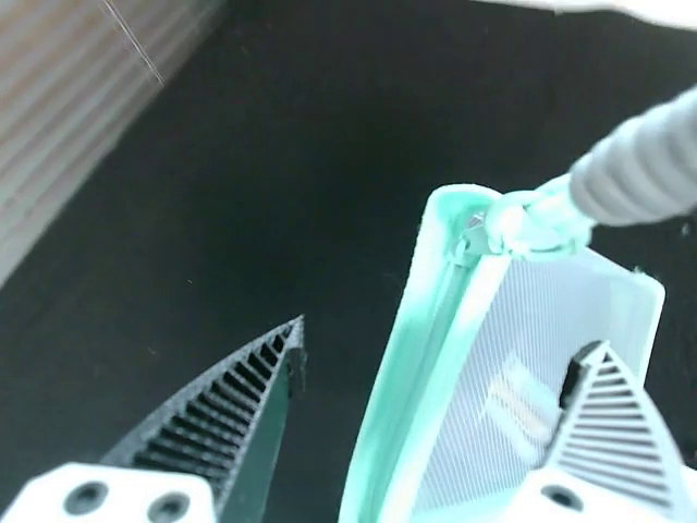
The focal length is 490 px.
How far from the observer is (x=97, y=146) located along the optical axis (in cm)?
46.7

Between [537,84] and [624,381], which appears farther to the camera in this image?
[537,84]

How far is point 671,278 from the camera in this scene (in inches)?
12.76

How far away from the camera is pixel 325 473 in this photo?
31.8 centimetres

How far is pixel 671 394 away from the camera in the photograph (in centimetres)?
29.8

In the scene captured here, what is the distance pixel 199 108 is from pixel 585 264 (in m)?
0.349

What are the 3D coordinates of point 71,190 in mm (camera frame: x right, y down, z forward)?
(-242, -59, 453)

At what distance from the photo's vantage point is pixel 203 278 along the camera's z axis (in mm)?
389

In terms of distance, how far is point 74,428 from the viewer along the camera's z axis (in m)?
0.360

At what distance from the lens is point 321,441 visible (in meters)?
0.325

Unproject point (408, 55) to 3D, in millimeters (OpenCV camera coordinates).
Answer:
(64, -176, 438)

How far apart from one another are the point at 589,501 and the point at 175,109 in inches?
18.39

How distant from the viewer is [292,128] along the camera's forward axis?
0.431m

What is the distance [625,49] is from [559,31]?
0.055 m

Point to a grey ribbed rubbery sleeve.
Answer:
(637,168)

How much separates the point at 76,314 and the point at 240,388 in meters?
0.348

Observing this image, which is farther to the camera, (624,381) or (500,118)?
(500,118)
